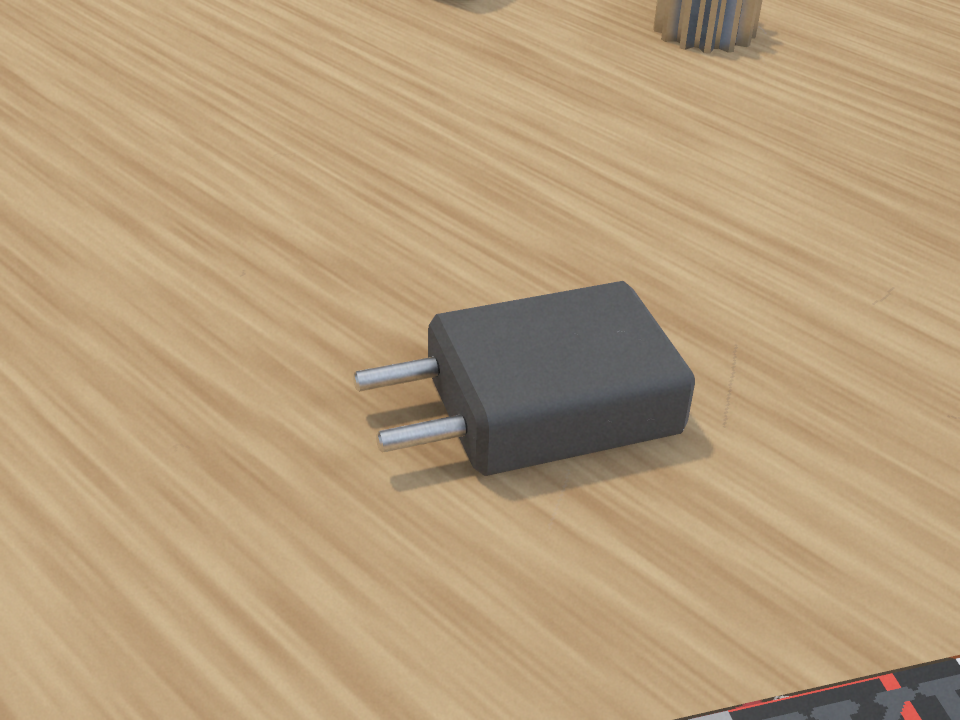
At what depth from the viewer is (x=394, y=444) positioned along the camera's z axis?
0.781ft

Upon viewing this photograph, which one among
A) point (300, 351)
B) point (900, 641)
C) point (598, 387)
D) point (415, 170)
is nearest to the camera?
point (900, 641)

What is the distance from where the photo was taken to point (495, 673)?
0.209m

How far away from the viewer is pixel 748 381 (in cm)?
27.0

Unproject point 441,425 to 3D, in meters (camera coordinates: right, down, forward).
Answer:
(-0.008, 0.013, 0.241)

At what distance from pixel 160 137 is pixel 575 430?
0.170m

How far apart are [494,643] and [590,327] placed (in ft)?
0.240

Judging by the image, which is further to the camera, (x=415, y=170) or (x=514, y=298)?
(x=415, y=170)

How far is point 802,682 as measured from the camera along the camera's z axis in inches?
8.23

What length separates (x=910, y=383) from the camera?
0.271 metres

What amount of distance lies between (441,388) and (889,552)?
9.5 centimetres

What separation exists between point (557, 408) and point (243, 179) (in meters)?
0.135

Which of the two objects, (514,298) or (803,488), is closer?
(803,488)

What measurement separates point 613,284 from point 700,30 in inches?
6.44

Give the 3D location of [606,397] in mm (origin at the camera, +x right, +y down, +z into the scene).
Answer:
(25, 7, 240)

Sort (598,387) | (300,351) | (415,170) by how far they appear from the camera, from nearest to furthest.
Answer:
1. (598,387)
2. (300,351)
3. (415,170)

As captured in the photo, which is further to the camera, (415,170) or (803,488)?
(415,170)

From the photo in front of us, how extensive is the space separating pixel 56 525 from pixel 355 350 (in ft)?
0.249

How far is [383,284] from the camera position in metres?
0.294

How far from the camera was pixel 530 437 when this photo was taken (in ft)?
0.785

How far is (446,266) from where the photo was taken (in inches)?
11.85

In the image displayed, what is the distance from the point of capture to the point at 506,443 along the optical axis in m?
0.238

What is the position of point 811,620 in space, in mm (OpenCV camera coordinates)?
(60, 47, 219)
